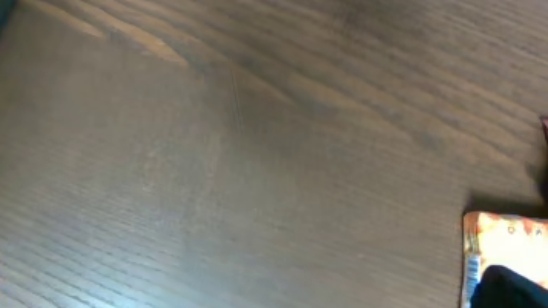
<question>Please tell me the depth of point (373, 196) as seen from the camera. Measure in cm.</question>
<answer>34.2</answer>
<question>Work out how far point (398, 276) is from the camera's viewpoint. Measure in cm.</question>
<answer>33.8</answer>
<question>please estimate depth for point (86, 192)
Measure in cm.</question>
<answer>32.1</answer>
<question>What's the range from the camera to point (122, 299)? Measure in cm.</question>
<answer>31.8</answer>
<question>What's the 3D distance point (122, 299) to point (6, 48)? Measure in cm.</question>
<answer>18.7</answer>
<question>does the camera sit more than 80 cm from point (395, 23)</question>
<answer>No</answer>
